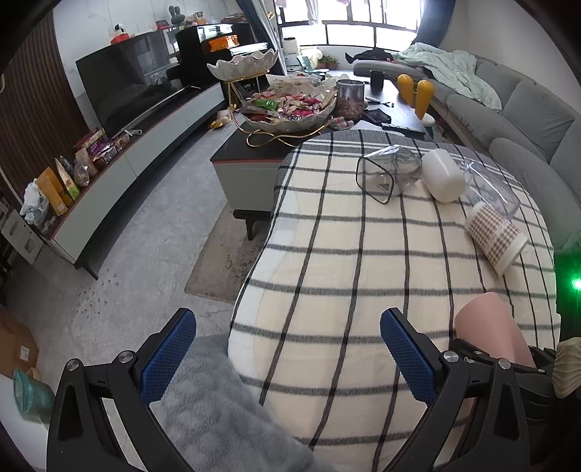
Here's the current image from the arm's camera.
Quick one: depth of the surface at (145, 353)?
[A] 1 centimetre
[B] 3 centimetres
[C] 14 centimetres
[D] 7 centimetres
[D] 7 centimetres
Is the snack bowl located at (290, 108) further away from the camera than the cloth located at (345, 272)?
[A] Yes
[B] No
[A] Yes
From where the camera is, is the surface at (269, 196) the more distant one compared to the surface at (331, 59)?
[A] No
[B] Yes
[A] No
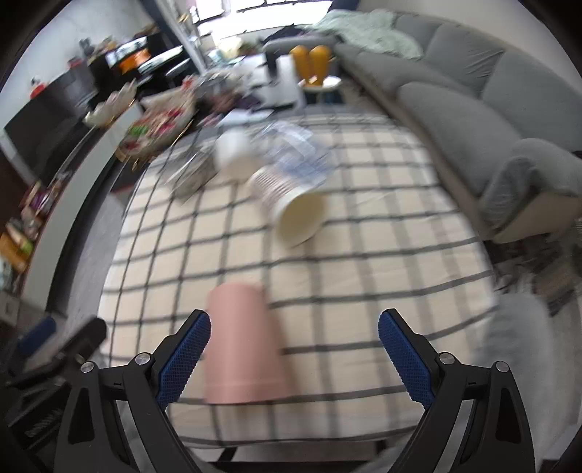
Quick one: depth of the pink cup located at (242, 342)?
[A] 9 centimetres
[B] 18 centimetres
[B] 18 centimetres
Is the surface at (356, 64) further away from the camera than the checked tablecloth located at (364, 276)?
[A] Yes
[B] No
[A] Yes
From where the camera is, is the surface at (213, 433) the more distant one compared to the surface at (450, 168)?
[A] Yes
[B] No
[B] No
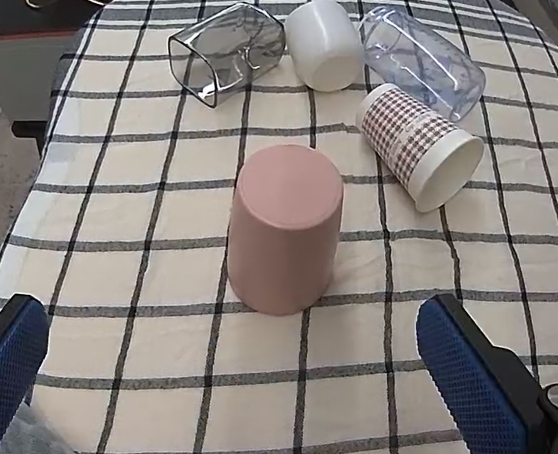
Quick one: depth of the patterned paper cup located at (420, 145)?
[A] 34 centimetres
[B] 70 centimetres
[A] 34 centimetres
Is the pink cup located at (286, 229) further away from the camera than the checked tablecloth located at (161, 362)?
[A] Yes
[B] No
[B] No
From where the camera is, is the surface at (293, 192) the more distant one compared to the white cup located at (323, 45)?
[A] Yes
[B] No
[B] No
